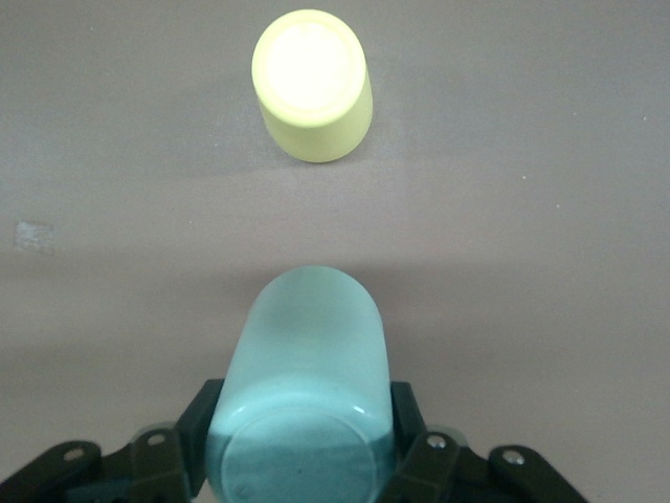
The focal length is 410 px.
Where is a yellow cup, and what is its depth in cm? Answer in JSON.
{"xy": [308, 63], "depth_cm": 19.7}
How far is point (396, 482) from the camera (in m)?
0.090
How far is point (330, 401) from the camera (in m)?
0.112
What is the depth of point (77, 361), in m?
0.304
